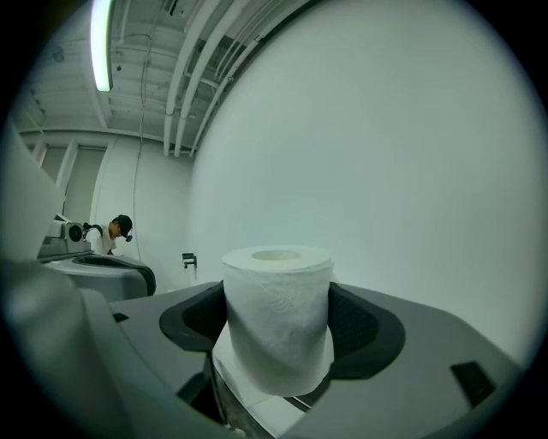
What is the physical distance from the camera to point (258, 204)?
34.6 centimetres

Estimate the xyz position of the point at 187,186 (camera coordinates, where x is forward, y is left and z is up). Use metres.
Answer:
(1.940, 1.508, 0.580)

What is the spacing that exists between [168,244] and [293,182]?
2229mm

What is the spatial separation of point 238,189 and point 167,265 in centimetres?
205.5

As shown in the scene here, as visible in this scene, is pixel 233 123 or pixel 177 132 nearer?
pixel 233 123

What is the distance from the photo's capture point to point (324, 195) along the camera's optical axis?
0.672 ft

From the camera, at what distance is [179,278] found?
1.647 meters

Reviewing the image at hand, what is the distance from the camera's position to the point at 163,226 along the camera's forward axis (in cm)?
162.2

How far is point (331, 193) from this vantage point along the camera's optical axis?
0.194 meters

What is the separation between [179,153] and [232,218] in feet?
7.449

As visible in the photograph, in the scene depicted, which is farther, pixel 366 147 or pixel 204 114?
pixel 204 114

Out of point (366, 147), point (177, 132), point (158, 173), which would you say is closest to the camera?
point (366, 147)

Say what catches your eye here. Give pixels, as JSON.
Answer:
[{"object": "roll", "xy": [278, 319]}]

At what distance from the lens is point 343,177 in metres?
0.180

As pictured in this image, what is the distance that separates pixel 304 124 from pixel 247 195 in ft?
0.825

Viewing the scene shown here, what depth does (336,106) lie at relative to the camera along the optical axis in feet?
0.613

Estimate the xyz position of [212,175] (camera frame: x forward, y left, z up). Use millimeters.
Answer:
(759, 403, 289)

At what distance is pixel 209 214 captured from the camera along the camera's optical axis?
0.727m
